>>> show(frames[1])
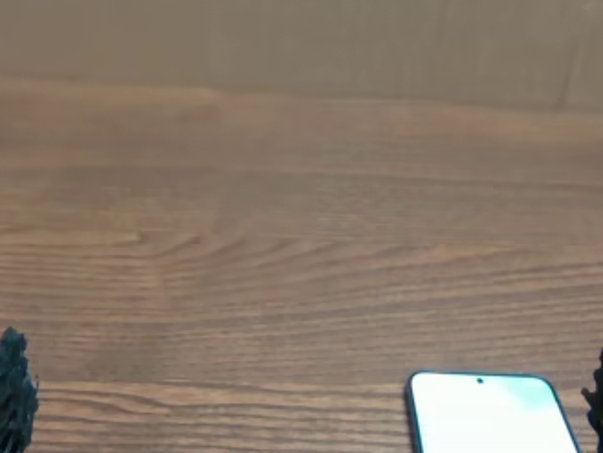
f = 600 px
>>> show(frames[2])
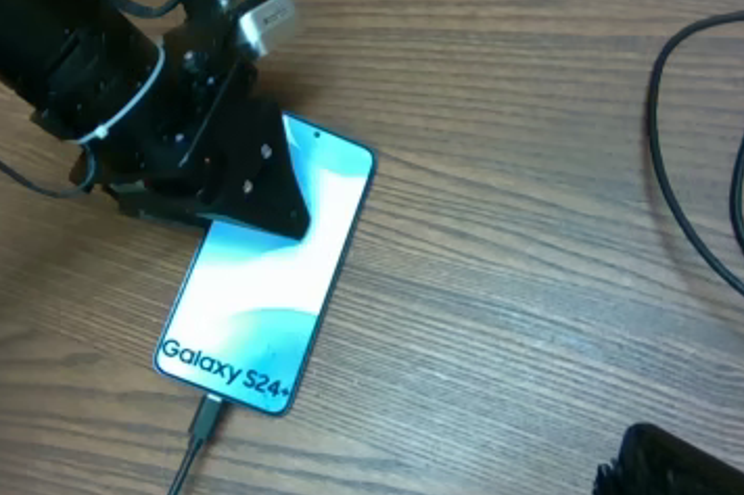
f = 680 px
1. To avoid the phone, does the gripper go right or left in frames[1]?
left
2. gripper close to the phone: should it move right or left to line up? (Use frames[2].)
left
